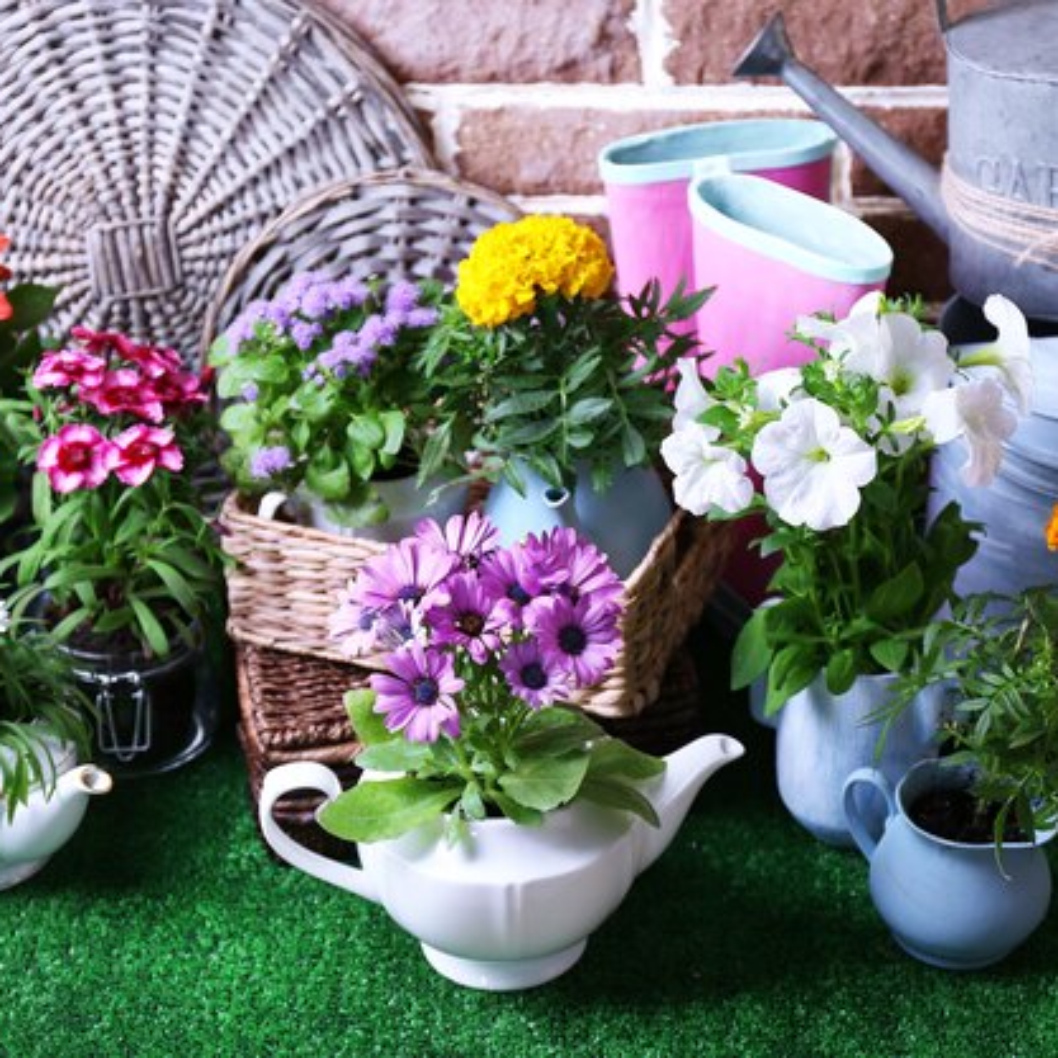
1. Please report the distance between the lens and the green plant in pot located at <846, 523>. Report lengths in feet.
Looking through the camera, the green plant in pot located at <846, 523> is about 4.9 ft away.
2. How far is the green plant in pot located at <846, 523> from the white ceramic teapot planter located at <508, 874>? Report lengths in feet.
Straight-line distance, the green plant in pot located at <846, 523> to the white ceramic teapot planter located at <508, 874>: 0.9 ft.
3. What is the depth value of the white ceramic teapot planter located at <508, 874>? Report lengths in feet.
The picture puts the white ceramic teapot planter located at <508, 874> at a depth of 4.8 ft.
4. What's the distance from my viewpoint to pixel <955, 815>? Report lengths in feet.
The distance between the camera and pixel <955, 815> comes out to 5.0 ft.
